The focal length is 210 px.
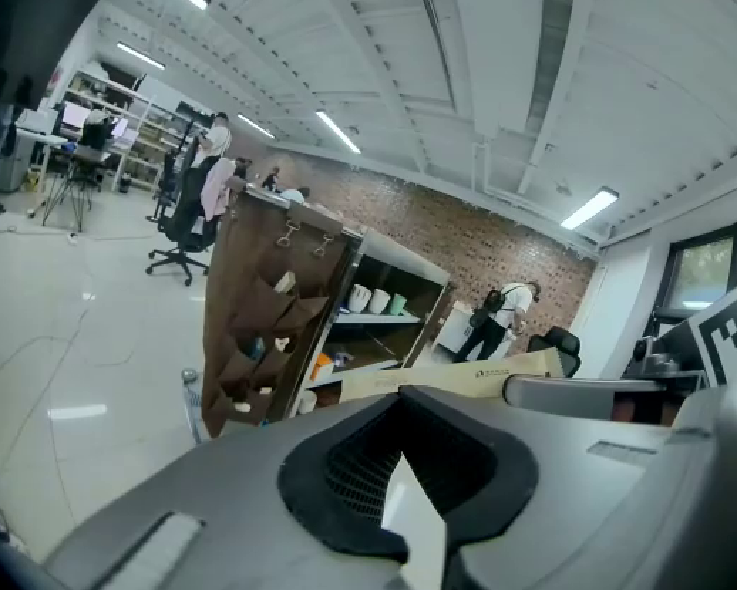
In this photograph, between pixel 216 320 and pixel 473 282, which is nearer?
pixel 216 320

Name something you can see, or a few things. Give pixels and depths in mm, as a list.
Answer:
- packet (500, 368): 153 mm

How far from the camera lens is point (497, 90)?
991 millimetres

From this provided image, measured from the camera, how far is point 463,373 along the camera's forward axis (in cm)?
16.7

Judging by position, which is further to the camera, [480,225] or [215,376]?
[480,225]

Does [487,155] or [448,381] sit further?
[487,155]

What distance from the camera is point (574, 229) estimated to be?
2362mm

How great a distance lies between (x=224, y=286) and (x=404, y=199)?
3.532 metres

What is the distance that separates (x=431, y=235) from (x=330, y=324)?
3.041 metres

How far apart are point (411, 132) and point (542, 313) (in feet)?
10.951

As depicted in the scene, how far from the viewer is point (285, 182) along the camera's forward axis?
435.9 centimetres

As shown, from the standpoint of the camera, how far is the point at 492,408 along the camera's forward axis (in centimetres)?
7.3

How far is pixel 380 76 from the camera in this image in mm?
1601

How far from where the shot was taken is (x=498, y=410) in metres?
0.071

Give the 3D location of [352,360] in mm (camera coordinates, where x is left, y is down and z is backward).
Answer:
(81, 316, -1025)

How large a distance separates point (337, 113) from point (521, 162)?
9.825 feet

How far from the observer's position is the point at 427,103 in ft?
6.078

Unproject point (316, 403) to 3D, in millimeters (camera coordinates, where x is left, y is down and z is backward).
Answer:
(260, 535, -1011)
